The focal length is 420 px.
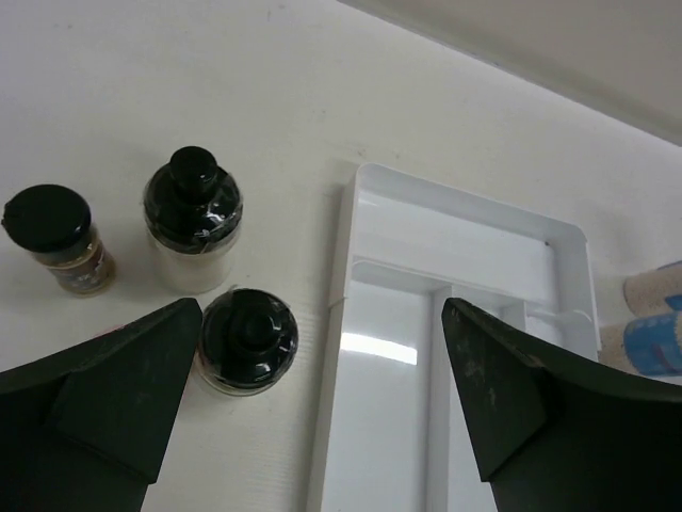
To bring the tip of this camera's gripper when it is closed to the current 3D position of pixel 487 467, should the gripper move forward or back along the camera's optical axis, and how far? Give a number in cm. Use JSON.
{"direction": "back", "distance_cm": 4.1}

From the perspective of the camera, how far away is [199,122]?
0.391 meters

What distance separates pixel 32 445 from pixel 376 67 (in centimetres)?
50.5

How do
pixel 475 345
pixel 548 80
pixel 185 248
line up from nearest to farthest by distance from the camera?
pixel 475 345, pixel 185 248, pixel 548 80

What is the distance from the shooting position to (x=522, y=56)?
57.2cm

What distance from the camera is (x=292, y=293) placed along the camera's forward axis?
0.364 meters

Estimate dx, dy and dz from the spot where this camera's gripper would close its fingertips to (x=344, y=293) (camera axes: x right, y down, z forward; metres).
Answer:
(0.014, 0.009, 0.185)

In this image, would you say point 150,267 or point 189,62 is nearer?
point 150,267

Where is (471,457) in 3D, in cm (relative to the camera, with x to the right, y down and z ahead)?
(12.2, 17.2, 36.4)

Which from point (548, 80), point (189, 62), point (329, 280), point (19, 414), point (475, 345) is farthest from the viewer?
point (548, 80)

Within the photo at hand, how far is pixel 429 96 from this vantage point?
1.645 feet

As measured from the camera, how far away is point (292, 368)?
0.343 metres

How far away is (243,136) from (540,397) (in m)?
0.376

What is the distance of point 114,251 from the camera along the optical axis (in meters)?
0.330

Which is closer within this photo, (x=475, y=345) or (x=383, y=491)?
(x=475, y=345)

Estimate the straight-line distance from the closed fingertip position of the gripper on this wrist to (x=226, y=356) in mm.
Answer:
95

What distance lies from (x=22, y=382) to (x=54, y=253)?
18.2cm

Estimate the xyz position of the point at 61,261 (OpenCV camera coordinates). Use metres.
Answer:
(-0.157, 0.000, 0.238)

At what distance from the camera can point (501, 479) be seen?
0.099 metres

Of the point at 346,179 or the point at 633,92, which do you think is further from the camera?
the point at 633,92

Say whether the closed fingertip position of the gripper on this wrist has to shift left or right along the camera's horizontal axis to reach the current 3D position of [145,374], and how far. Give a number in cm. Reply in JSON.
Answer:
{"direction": "left", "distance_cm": 4.4}

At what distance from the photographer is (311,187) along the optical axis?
406 mm

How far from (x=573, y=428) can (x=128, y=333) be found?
0.329 feet

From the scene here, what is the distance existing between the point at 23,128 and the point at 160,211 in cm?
20.1

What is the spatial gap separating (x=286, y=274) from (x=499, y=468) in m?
0.282

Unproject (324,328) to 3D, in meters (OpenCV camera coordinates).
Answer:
(-0.008, 0.057, 0.363)

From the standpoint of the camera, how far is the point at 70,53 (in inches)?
14.72
